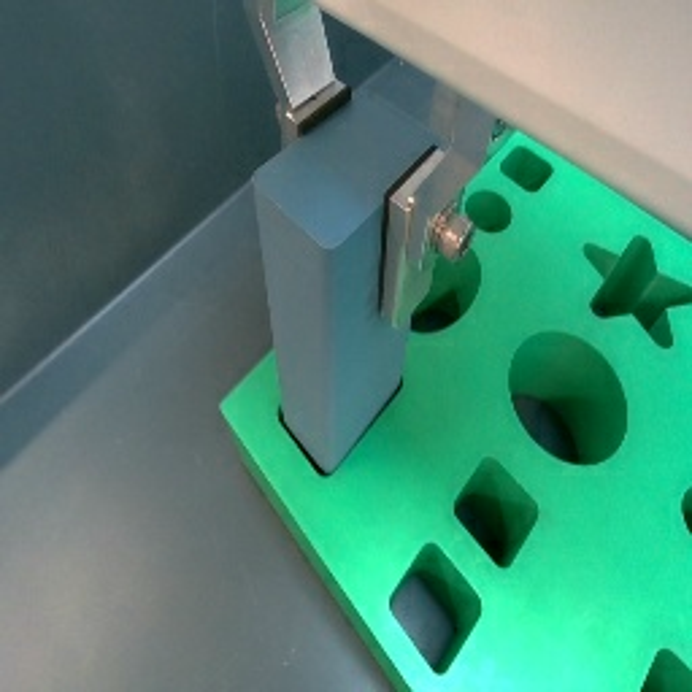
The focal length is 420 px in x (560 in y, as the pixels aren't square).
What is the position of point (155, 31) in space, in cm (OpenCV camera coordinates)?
(-11.1, -14.3, 25.4)

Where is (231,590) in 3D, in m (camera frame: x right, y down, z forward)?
(-0.053, 0.092, 0.209)

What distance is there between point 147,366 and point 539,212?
0.247 m

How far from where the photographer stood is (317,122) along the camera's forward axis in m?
0.126

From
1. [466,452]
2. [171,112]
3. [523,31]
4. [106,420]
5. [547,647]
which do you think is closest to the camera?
[523,31]

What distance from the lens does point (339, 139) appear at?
0.403 feet

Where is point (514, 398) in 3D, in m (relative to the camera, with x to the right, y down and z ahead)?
(0.105, 0.024, 0.249)

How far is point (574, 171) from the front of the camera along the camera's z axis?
0.255m

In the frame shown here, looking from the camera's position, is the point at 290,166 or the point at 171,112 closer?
the point at 290,166

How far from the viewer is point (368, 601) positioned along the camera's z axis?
0.160 meters

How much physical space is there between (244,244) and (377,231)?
20.8cm

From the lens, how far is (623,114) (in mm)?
62

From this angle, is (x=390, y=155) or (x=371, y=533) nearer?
(x=390, y=155)

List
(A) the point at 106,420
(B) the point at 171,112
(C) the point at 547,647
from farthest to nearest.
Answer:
(B) the point at 171,112 > (A) the point at 106,420 > (C) the point at 547,647

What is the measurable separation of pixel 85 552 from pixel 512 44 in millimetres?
250

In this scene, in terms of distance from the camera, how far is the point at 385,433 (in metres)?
0.189

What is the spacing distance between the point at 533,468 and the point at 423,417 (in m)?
0.049

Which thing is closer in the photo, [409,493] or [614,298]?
[409,493]

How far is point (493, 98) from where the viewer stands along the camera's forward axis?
0.074 metres

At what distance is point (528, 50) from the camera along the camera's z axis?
0.067 metres

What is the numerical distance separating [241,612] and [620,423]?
19.1 cm

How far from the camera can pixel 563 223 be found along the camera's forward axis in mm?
238

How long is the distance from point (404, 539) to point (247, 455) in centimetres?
7.7
